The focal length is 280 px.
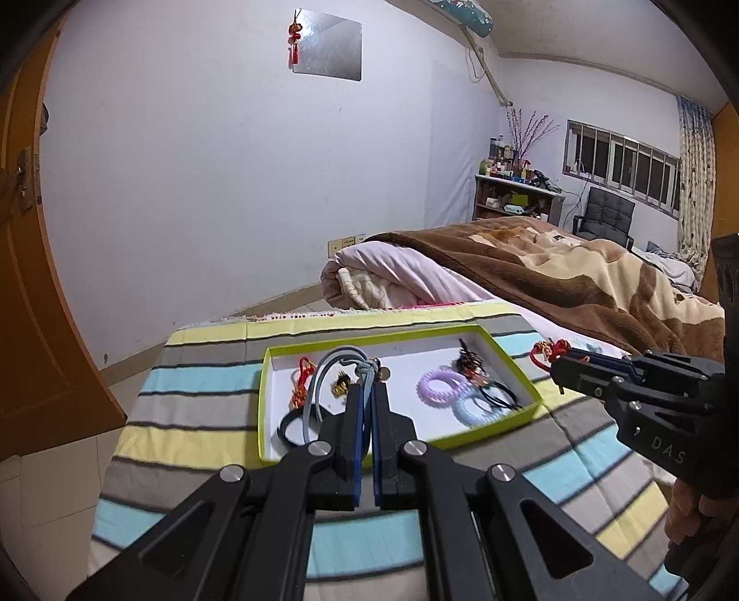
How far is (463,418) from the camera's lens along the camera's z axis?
0.882ft

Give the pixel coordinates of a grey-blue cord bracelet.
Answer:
(320, 373)

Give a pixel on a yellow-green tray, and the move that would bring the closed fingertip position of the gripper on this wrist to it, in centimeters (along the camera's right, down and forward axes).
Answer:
(501, 364), offset (16.9, 2.2, 19.1)

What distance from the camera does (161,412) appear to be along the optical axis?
0.25 meters

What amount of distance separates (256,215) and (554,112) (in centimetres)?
260.5

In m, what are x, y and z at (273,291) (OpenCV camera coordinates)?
(-0.452, -0.130, 1.346)

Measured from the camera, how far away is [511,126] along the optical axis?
195.1 cm

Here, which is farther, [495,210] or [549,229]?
[495,210]

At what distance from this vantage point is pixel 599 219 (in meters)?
1.63

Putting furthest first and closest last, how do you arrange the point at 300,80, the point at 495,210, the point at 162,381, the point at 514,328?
1. the point at 495,210
2. the point at 300,80
3. the point at 514,328
4. the point at 162,381

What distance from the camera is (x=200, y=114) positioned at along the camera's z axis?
0.74 meters

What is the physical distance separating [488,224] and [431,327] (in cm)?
81.2

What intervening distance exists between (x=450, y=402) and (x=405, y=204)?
1.63 meters

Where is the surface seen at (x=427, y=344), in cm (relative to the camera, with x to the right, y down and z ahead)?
(8.0, 3.4, 36.4)

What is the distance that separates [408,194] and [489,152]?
3.953ft

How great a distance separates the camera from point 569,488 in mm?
185

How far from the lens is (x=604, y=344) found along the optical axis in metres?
0.44

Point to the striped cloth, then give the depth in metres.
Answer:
(194, 384), 0.298 metres

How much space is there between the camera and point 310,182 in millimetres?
1222

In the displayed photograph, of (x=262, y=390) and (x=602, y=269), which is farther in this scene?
(x=602, y=269)
